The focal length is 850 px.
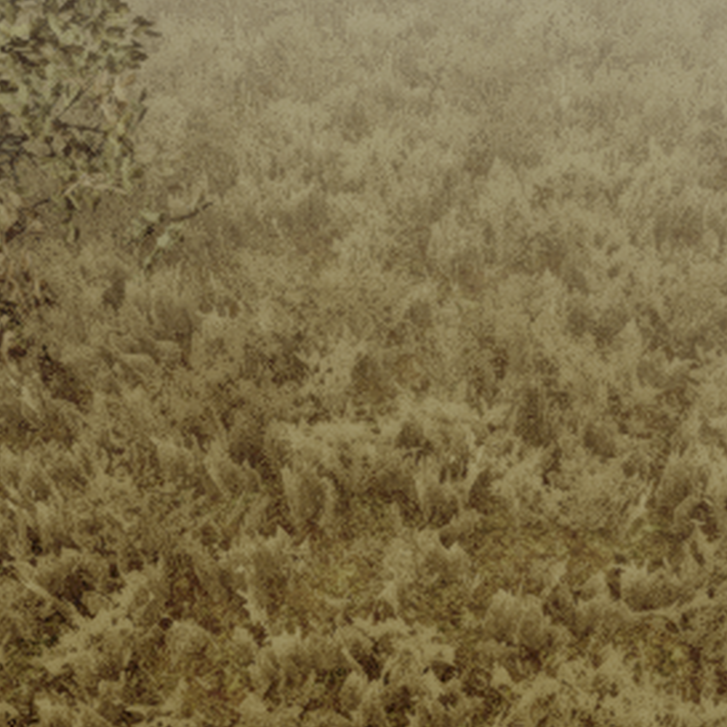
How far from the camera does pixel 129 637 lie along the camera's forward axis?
392cm

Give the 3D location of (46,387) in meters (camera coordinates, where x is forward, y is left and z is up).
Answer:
(5.12, 1.72, -0.17)

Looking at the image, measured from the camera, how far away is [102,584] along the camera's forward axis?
401cm

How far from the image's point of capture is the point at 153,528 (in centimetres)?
421

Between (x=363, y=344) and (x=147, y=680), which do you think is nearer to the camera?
(x=147, y=680)

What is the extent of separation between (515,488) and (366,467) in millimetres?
768

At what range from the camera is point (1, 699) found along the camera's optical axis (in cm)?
352

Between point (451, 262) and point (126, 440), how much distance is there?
2.37 metres

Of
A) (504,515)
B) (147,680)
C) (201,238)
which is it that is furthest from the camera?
(201,238)

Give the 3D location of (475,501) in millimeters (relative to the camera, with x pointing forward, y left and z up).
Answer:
(4391, -606, -739)

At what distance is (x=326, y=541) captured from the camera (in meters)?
4.30

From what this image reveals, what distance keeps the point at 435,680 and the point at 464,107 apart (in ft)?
15.9

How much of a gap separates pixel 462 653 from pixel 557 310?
2.24m

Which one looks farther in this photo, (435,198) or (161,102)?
(161,102)

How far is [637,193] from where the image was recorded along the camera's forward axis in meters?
5.51

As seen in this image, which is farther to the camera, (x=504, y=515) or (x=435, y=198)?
(x=435, y=198)

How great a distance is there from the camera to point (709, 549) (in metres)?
3.47

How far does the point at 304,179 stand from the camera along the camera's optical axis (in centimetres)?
637

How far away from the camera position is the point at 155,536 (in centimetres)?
422

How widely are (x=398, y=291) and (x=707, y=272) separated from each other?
177cm

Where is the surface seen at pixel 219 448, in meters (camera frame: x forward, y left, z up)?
(4.31, 0.67, -0.44)

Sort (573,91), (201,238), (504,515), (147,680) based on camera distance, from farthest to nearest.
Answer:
(573,91), (201,238), (504,515), (147,680)

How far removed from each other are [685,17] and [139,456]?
5484 millimetres
